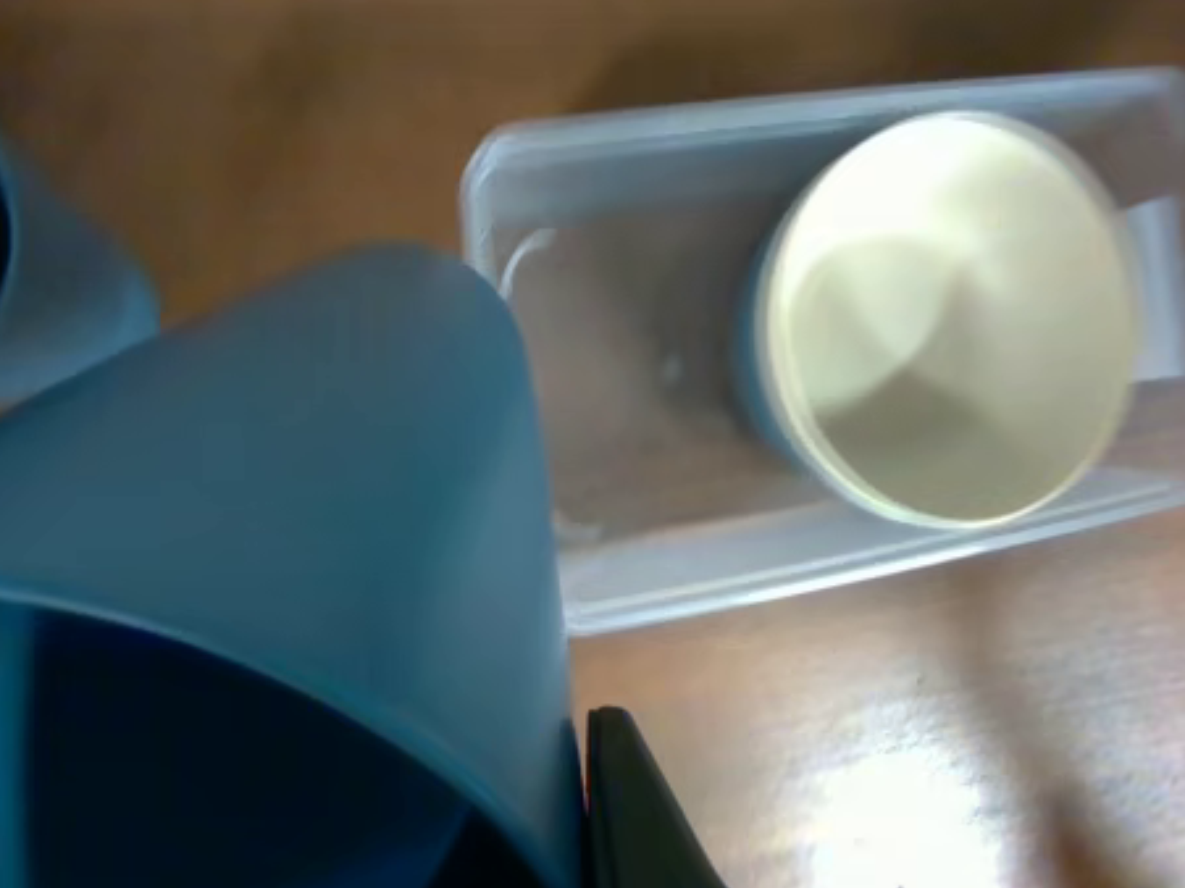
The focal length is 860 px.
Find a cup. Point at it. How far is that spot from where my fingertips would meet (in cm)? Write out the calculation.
Where the fingertips would meet: pixel (575, 753), depth ≈ 9.5 cm
Cup: pixel (939, 340), depth ≈ 41.7 cm
Ahead = object depth − fingertip depth = 41.7 − 9.5 = 32.2 cm
Right of the fingertips ≈ 17.5 cm
Down from the fingertips ≈ -8.8 cm
Distance = √(ahead² + right² + down²) = √(32.2² + 17.5² + (-8.8)²) = 37.7 cm
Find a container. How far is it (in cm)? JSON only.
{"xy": [624, 203], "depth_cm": 40.3}
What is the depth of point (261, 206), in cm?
38.3
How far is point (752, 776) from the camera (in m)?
0.437
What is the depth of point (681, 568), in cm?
42.6
